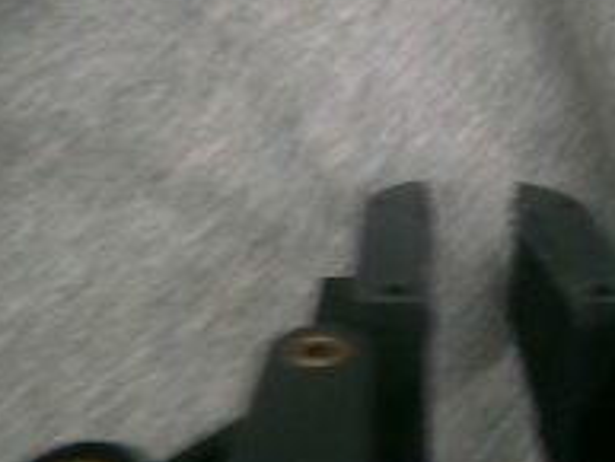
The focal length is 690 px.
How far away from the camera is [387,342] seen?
77mm

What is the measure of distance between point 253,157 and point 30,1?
0.045 meters

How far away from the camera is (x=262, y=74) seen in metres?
0.114

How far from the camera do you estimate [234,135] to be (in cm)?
10.9

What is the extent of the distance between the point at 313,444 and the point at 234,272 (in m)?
0.044

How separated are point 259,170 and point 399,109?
2.4 centimetres

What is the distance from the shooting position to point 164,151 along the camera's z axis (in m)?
0.108

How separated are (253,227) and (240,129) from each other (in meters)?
0.017

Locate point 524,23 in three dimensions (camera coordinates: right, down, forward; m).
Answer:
(0.037, -0.036, 0.114)

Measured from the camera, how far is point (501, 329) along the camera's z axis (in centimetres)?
9.4

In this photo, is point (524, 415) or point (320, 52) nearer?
point (524, 415)

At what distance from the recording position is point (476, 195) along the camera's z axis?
0.331 ft

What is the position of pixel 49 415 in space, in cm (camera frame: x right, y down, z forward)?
(-3.3, 2.4, 9.7)

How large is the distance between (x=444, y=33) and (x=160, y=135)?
4.9 centimetres

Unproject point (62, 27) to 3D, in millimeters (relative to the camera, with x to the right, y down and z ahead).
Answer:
(-39, -33, 116)

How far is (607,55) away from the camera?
111mm

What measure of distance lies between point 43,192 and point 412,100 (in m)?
0.057

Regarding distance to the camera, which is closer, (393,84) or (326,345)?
(326,345)

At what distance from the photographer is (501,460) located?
0.089 metres

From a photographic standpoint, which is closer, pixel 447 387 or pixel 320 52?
pixel 447 387

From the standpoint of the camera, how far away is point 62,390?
0.323 feet
